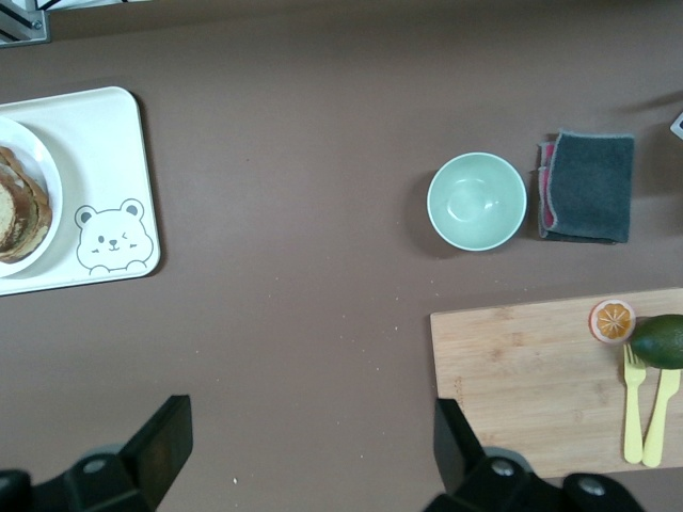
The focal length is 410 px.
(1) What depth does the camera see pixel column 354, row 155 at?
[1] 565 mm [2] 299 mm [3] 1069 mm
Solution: 1
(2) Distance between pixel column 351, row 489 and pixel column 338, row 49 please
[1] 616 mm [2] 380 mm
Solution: 1
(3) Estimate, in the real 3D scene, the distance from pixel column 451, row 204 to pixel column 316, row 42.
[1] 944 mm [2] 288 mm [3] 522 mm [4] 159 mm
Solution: 2
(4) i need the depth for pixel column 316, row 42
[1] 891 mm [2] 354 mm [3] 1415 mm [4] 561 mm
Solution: 4
